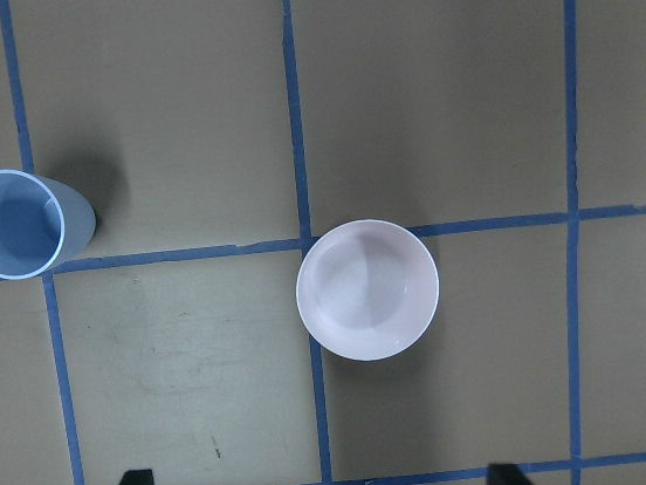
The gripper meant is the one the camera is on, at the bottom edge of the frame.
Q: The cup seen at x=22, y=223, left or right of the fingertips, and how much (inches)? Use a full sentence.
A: To be in line with the cup seen at x=22, y=223, the fingertips should slide 9.2 inches to the left.
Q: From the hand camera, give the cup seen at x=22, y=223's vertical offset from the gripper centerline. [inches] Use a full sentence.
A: To bring the jaws onto the cup seen at x=22, y=223 vertically in the wrist view, the gripper should travel 2.9 inches up.
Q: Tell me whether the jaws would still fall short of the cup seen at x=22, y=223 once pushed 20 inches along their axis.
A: No.
